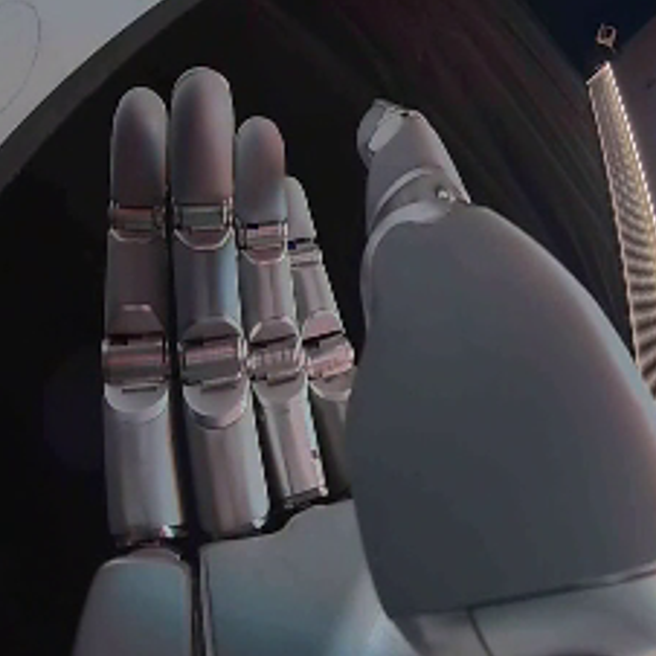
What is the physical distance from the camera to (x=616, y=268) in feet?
5.816

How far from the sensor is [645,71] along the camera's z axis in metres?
1.938

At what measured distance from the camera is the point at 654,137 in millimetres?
1765

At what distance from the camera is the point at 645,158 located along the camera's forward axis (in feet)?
5.932

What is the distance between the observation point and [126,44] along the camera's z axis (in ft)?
0.996

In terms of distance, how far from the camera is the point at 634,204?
5.982 feet

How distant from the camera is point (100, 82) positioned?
0.303m
